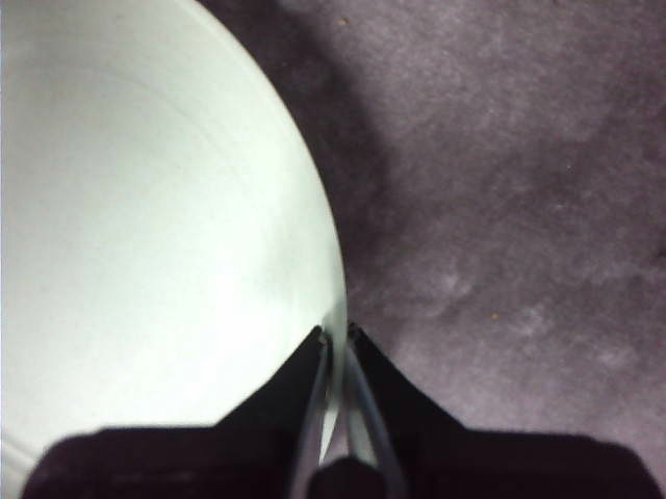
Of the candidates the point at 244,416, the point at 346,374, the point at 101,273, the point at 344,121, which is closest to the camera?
the point at 244,416

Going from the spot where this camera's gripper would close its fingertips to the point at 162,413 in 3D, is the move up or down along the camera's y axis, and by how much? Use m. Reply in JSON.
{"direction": "down", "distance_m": 0.032}

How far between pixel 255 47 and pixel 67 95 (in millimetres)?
59

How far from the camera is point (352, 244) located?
0.464 ft

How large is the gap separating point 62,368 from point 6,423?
3.7 centimetres

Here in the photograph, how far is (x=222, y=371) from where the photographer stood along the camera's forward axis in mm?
155

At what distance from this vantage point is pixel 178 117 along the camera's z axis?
13.7 cm

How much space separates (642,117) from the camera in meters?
0.121

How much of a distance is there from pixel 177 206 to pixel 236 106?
37mm

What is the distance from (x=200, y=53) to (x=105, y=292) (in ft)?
0.277

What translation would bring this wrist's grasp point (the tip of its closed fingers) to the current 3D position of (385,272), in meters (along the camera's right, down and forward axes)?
(0.013, -0.018, 0.007)

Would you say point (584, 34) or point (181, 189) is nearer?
point (584, 34)

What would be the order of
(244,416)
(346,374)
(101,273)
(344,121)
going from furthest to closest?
(101,273)
(344,121)
(346,374)
(244,416)

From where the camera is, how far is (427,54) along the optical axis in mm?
127

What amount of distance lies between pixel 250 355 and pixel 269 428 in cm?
7.4

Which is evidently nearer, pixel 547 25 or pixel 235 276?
pixel 547 25

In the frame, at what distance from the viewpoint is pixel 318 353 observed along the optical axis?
0.363 feet

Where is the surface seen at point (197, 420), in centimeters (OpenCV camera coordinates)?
(-4.9, 5.9, 16.2)

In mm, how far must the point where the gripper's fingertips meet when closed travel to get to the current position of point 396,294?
22

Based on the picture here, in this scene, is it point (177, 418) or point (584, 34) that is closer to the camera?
point (584, 34)

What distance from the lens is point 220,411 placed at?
0.159m

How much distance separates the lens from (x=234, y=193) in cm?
14.0

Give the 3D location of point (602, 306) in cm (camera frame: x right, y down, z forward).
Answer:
(7.3, 1.6, 13.2)

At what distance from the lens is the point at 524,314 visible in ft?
0.447

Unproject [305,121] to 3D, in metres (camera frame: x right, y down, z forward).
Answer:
(-0.010, -0.037, 0.136)

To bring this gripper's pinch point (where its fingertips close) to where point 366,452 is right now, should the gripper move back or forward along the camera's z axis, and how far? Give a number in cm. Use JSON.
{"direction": "back", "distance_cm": 4.2}

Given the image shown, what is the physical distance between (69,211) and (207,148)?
0.053 meters
